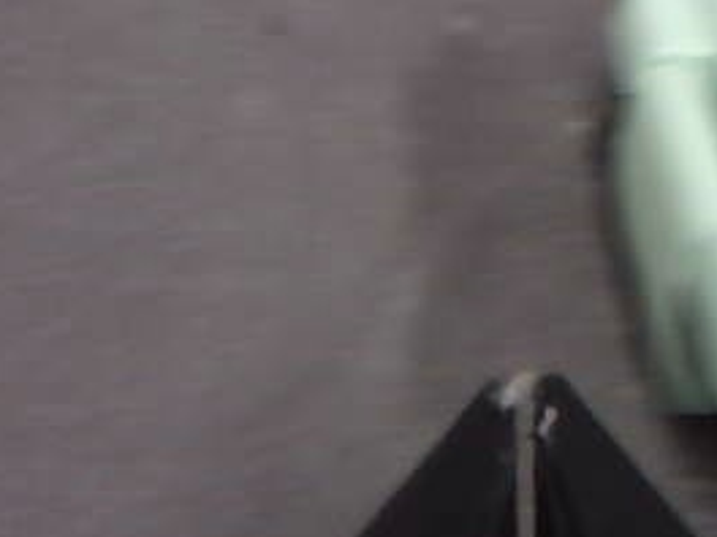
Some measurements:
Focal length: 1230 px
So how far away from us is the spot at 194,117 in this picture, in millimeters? Roughly 440 mm from the viewpoint.
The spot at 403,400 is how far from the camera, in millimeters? 350 mm or so.
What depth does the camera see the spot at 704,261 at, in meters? Somewhere near 0.293 m.
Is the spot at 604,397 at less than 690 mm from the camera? Yes.
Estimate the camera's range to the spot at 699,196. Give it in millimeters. Somewhere near 308 mm.
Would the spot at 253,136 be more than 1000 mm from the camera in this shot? No.
